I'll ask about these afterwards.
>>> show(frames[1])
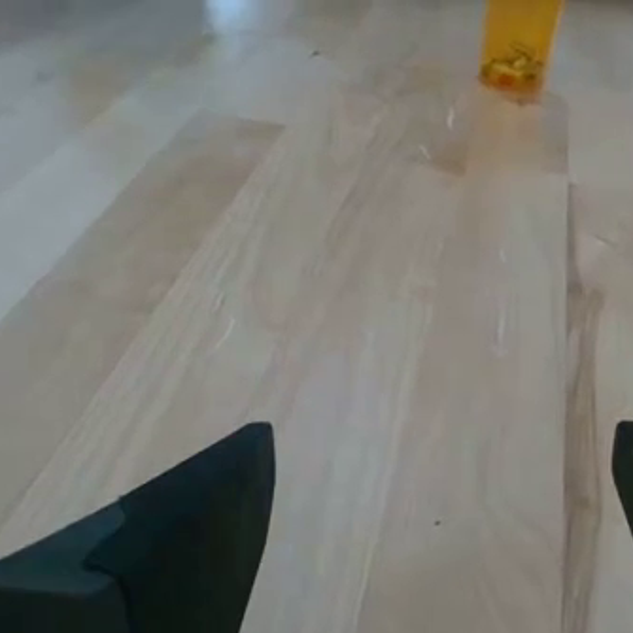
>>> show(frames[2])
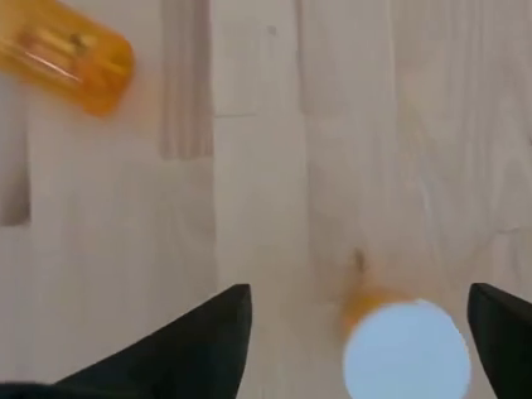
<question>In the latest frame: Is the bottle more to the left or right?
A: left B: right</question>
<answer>A</answer>
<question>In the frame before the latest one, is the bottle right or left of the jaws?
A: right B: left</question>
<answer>A</answer>
